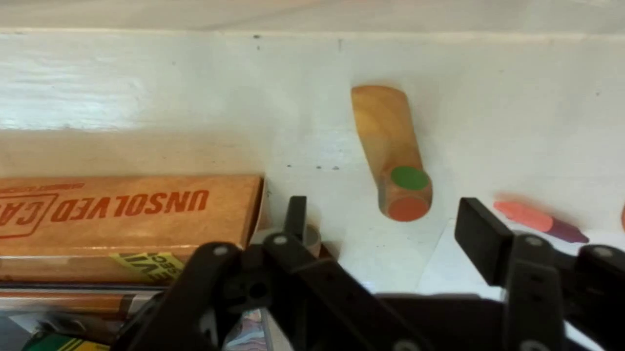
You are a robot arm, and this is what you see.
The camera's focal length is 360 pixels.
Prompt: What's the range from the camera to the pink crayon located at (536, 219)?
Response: 8.1 inches

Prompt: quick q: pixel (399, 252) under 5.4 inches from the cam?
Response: No

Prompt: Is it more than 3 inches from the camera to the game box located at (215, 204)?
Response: Yes

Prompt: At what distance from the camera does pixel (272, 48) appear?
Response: 6.0 inches

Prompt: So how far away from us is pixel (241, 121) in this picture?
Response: 6.9 inches

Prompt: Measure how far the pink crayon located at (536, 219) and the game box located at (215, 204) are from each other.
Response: 7.1 inches

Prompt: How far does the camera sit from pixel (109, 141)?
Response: 7.3 inches

